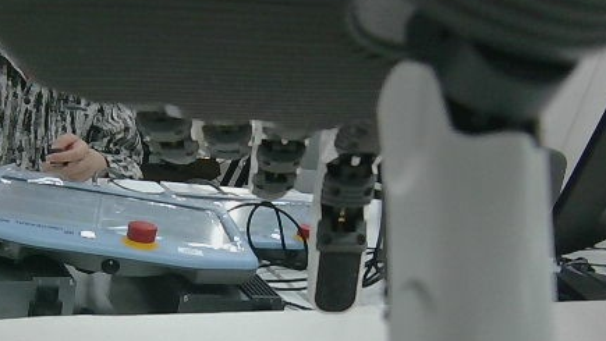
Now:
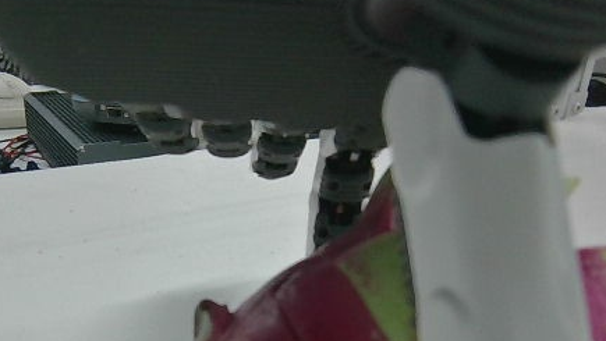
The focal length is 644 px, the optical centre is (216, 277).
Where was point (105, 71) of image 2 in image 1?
on the gripper
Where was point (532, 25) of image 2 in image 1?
on the gripper
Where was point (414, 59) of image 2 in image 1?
on the gripper
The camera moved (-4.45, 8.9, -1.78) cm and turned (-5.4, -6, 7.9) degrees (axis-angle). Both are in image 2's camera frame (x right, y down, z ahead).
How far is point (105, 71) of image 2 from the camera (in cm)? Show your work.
In image 1: it moves with the camera, so can't triangulate
Estimated depth ≈ 8.7 cm
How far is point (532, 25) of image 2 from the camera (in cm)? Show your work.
In image 1: it moves with the camera, so can't triangulate
Estimated depth ≈ 6.4 cm
